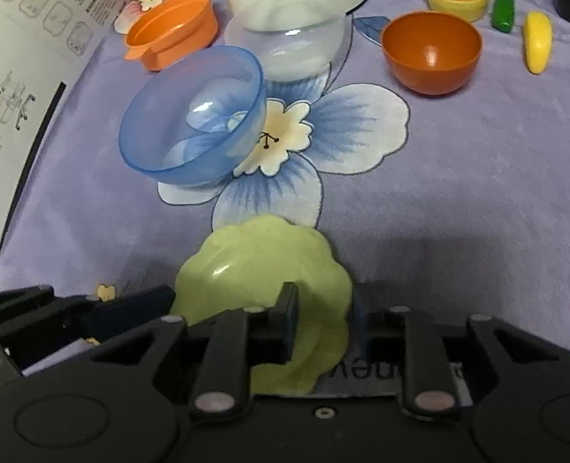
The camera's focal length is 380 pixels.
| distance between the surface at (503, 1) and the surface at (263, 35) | 21 centimetres |
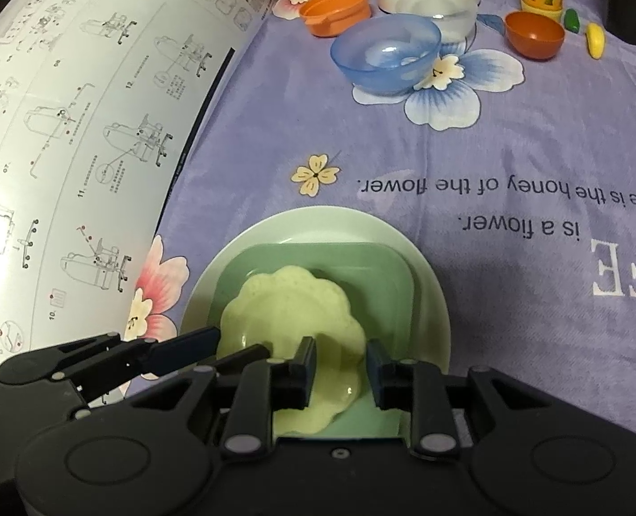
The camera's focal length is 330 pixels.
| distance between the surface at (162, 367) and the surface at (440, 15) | 45 centimetres |
